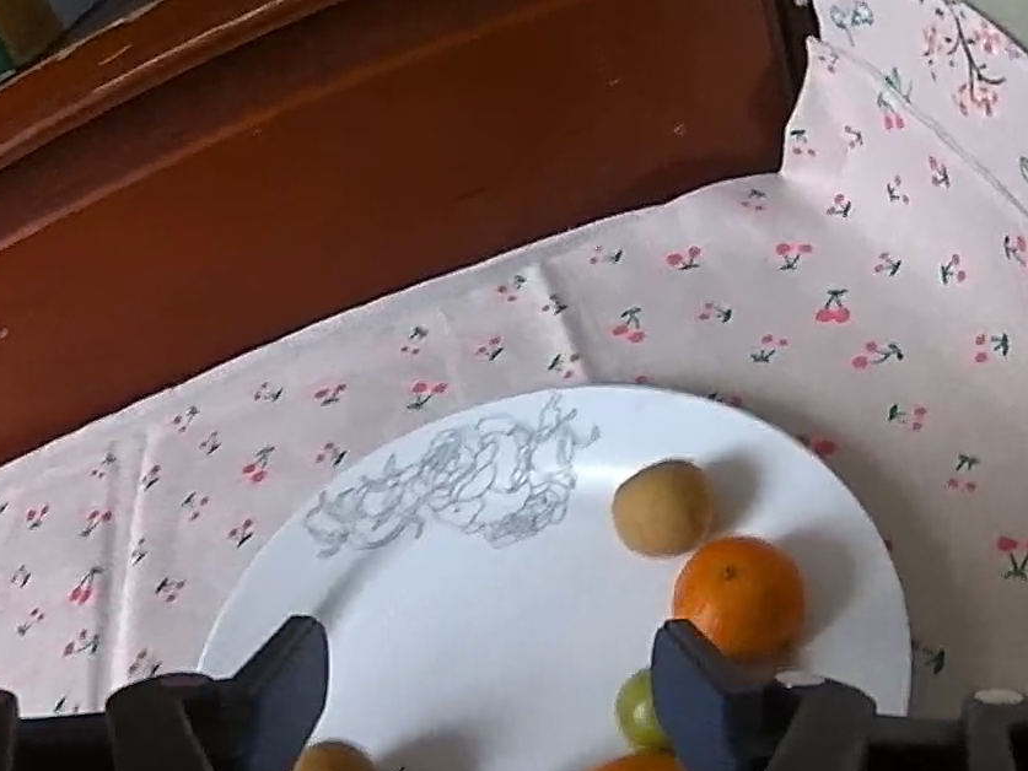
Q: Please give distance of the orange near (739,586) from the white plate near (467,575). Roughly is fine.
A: roughly 9 cm
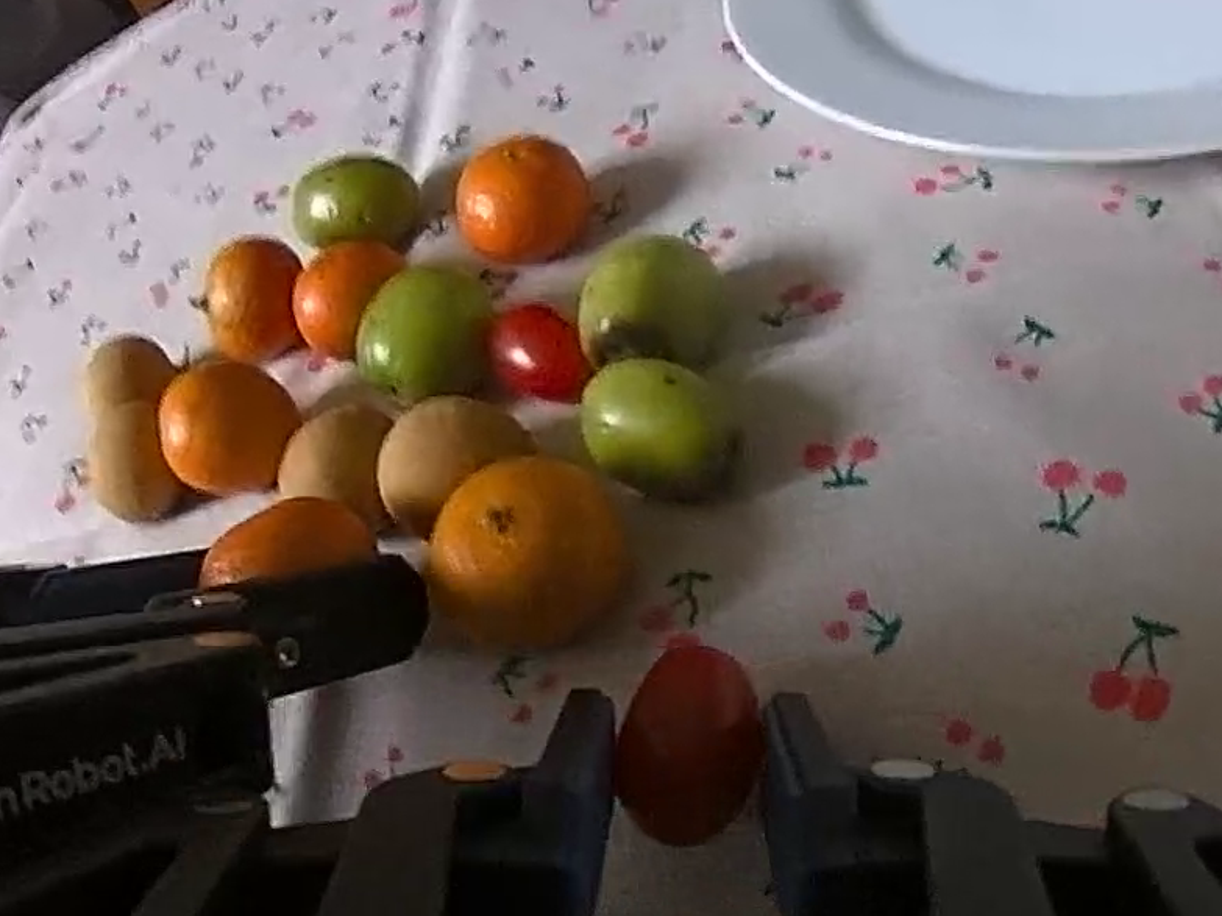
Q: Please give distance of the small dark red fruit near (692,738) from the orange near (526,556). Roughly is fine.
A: roughly 6 cm
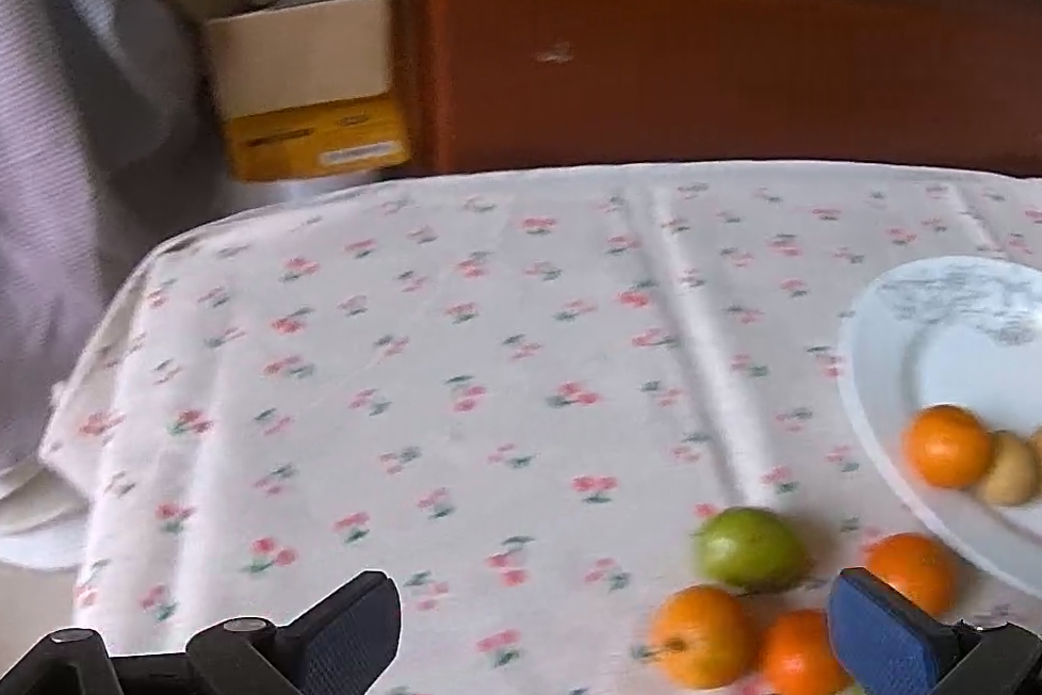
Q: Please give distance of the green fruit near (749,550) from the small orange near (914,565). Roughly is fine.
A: roughly 5 cm
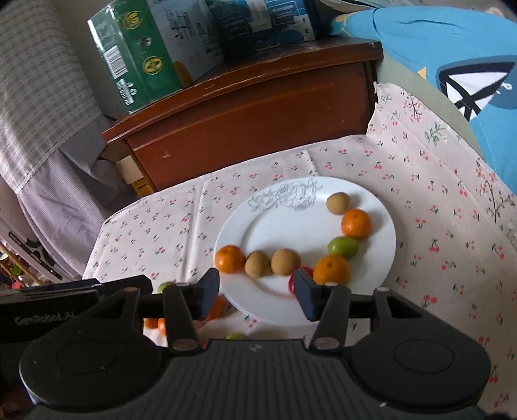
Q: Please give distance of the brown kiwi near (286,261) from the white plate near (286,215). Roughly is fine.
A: roughly 9 cm
